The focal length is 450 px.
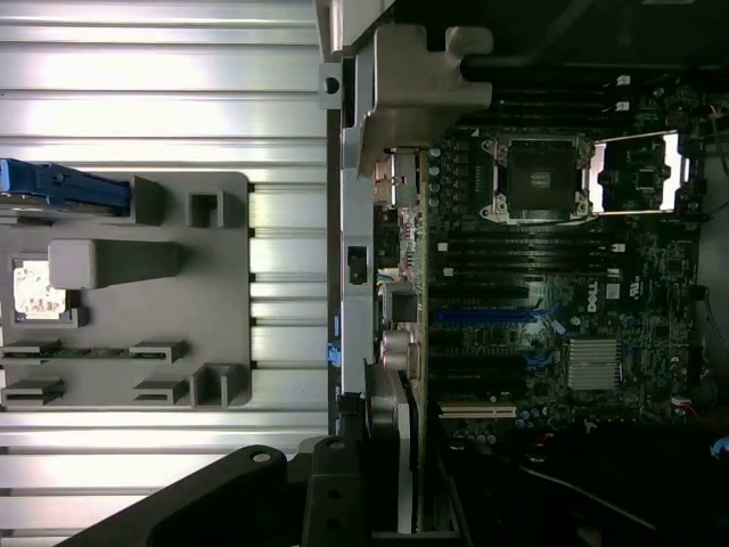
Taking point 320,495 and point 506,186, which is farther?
point 506,186

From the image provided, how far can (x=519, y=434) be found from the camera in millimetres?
391

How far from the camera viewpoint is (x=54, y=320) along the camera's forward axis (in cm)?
38.1

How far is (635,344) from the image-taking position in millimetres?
393

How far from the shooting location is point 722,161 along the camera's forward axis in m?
0.366

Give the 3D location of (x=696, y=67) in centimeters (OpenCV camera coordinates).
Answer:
(27.5, -17.4, 36.5)

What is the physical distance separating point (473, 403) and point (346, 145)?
10.06 inches

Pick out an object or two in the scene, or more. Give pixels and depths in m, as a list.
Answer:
- gpu (407, 478): 0.118 m

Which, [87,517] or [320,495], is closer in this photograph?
[320,495]

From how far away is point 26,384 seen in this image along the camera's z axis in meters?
0.387

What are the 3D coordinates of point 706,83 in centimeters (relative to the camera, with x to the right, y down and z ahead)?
(29.3, -16.7, 37.9)

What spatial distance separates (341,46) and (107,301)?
305 millimetres

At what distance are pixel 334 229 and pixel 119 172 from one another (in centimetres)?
19.7

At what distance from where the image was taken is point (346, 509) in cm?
7.8

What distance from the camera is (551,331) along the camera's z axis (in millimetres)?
390

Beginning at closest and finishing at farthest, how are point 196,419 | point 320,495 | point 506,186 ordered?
point 320,495 < point 506,186 < point 196,419

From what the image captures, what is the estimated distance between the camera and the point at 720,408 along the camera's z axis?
0.398 metres

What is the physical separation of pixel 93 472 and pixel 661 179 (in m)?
0.571
